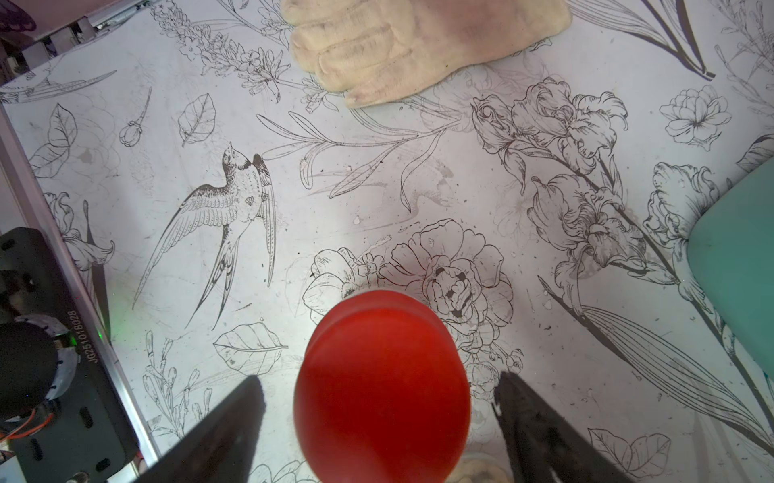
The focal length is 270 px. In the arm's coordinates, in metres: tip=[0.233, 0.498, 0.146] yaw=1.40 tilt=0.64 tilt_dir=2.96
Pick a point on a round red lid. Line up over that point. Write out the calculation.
Round red lid: at (380, 397)
Spot straight below the gripper: (382, 391)
Offset right in the picture ≈ -0.001 m
Offset up in the picture ≈ -0.001 m
Picture right, in the arm's axes = (cos(yaw), sin(yaw)) = (cos(1.40), sin(1.40)) = (0.170, 0.985)
Picture up, in the arm's axes = (-sin(yaw), cos(yaw)) = (-0.985, 0.170)
Move = offset right × picture right + offset up × picture up = -0.001 × (0.170, 0.985) + (-0.001) × (-0.985, 0.170) = (0.001, -0.001) m
New position = tip + move = (0.233, 0.498) + (0.001, -0.001) = (0.234, 0.497) m
Distance to move = √(0.001² + (-0.001)²) = 0.001 m
Already lined up (within 0.02 m)? 0.001 < 0.02, so yes
